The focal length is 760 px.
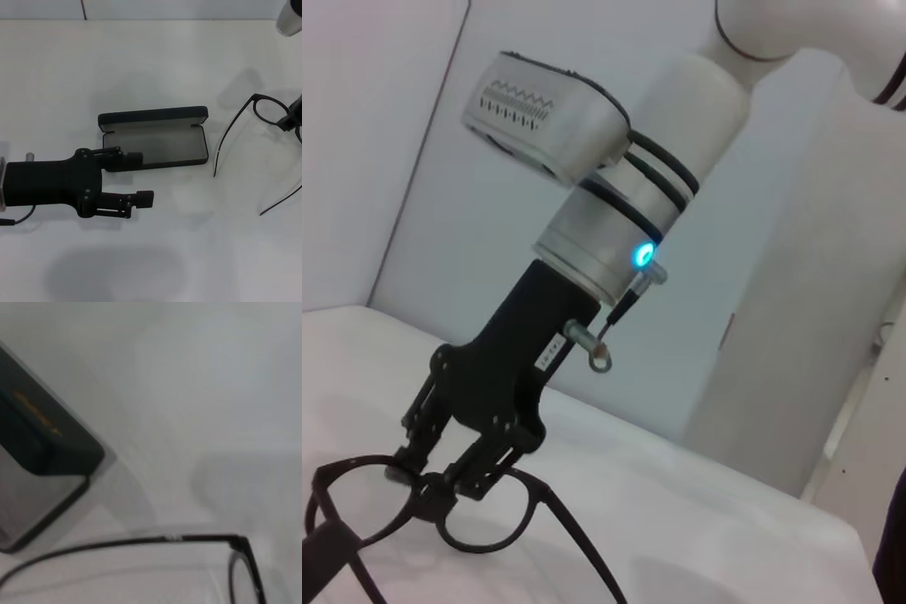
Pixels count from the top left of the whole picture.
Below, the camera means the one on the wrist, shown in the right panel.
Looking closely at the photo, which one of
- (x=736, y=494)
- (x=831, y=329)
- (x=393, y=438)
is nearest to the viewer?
(x=393, y=438)

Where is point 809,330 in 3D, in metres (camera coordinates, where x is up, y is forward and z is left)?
(-0.070, 1.896, -0.503)

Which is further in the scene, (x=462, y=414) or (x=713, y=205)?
(x=713, y=205)

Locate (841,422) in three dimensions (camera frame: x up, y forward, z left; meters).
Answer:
(-0.294, 1.899, -0.579)

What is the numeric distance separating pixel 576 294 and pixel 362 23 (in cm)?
39.3

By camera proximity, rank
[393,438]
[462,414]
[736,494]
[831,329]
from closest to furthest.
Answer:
[462,414] < [393,438] < [736,494] < [831,329]

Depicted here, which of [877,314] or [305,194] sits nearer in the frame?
[305,194]

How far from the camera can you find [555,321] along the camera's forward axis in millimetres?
414

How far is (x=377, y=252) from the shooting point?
85.8cm

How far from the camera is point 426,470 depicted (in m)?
0.542

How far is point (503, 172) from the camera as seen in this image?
2.777 ft

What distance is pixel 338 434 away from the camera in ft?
1.778

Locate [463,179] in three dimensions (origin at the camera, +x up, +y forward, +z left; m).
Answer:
(0.137, 0.853, 0.157)

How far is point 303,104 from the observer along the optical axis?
0.629 metres

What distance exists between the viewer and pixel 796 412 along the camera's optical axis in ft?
6.253

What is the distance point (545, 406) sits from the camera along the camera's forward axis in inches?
31.01

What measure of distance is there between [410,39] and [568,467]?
0.437 m

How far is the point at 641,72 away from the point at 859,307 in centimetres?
125.4

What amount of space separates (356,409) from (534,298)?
0.828 feet

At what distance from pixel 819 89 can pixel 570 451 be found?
0.446 m

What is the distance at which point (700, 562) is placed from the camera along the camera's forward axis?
0.572 meters

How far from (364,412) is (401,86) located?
347mm
